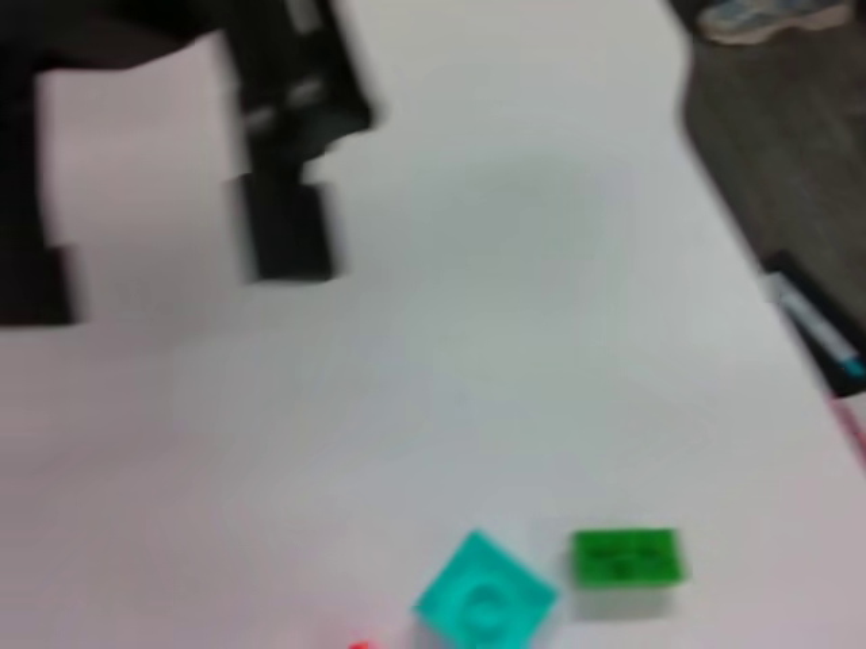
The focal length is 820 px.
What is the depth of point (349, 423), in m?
0.279
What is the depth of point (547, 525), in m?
0.264
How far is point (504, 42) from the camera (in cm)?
35.9
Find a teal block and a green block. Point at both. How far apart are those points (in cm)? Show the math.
Teal block: at (483, 602), depth ≈ 24.6 cm
Green block: at (623, 559), depth ≈ 24.8 cm
Difference across the image ≈ 4.4 cm
Depth difference = 24.8 − 24.6 = 0.2 cm
Straight-line distance = √(difference across the image² + depth difference²) = √(4.4² + 0.2²) = 4.4 cm
